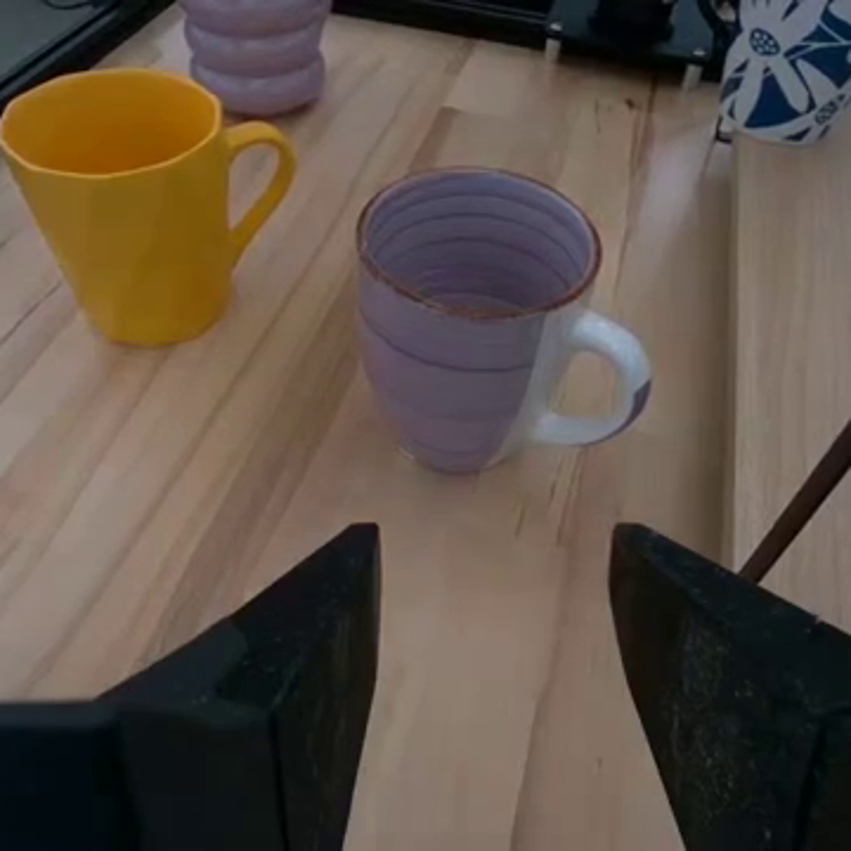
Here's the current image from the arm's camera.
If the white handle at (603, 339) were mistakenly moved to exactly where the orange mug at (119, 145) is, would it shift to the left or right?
Left
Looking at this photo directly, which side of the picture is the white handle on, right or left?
Right
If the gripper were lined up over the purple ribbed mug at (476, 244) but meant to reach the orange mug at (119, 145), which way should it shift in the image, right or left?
Left
